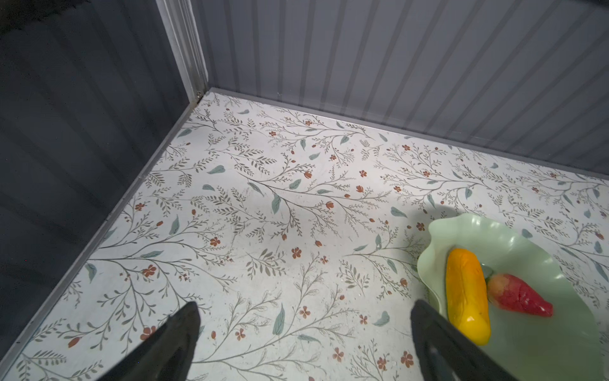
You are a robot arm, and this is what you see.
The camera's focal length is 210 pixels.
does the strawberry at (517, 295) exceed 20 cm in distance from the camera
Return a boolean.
True

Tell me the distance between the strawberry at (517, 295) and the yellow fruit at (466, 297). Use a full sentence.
The Euclidean distance from the strawberry at (517, 295) to the yellow fruit at (466, 297) measures 7.5 cm.

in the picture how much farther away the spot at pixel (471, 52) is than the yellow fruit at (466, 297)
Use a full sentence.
The distance from the camera to the spot at pixel (471, 52) minus the distance to the yellow fruit at (466, 297) comes out to 13.1 cm.

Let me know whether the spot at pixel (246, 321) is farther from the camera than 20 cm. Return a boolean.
True

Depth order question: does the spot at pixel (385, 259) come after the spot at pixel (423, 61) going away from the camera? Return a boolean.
False

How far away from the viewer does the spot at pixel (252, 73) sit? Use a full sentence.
The camera depth at the spot at pixel (252, 73) is 52.7 cm.

